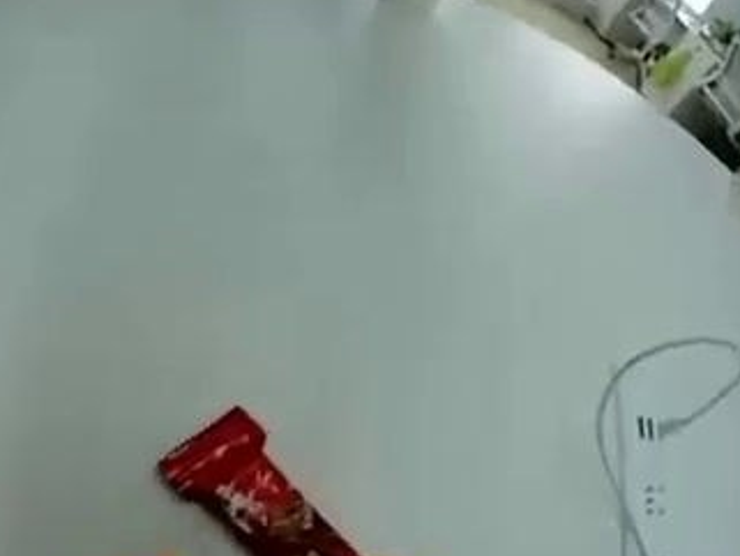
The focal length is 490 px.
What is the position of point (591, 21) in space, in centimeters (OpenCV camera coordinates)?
(207.5, -231.5, 365.3)

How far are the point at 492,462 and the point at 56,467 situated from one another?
0.172 m

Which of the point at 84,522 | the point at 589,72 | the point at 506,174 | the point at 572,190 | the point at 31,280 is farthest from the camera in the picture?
the point at 589,72

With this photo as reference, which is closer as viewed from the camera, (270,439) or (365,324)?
(270,439)

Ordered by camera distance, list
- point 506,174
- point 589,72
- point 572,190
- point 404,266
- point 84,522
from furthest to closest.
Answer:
1. point 589,72
2. point 572,190
3. point 506,174
4. point 404,266
5. point 84,522

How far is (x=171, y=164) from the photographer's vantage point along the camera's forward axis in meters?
0.212

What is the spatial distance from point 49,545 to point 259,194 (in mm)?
171

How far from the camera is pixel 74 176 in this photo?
0.189m

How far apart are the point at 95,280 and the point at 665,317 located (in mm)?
359

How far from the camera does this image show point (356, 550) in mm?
155

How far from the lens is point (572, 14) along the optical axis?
3.657m

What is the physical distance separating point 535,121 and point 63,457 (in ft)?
1.287

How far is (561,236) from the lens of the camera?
30.1 centimetres

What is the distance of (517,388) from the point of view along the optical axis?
0.728 feet

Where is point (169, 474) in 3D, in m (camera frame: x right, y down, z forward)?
(-0.063, 0.063, 0.139)

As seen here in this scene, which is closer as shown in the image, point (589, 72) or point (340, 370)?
point (340, 370)

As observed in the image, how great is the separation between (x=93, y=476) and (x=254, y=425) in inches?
2.31

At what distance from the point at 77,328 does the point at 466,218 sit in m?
0.203

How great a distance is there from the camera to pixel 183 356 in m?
0.168

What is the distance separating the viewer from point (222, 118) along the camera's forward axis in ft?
0.787

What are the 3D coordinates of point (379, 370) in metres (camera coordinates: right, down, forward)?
(0.004, 0.037, 0.197)

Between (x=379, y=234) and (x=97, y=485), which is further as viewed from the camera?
(x=379, y=234)

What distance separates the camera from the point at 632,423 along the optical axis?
24.6cm
